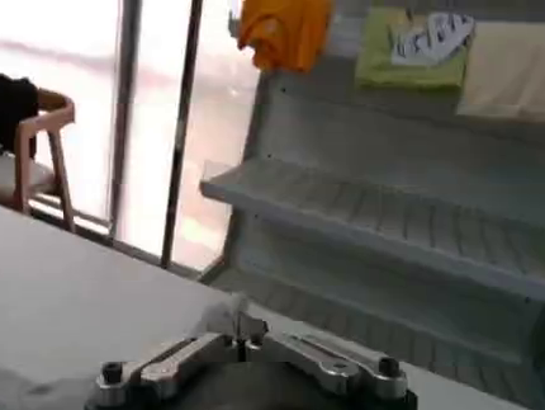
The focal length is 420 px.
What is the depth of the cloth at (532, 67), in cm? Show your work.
True span ≈ 15.6 cm
Edge pixels: (528, 119), (537, 23)
Apparent span = sqrt((537 - 528)^2 + (119 - 23)^2) = 96 px
Distance = focal length * true span / apparent span = 420 * 15.6 / 96 = 68.2 cm
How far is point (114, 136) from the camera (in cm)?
182.3
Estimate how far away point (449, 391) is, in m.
0.356
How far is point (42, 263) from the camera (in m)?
0.439
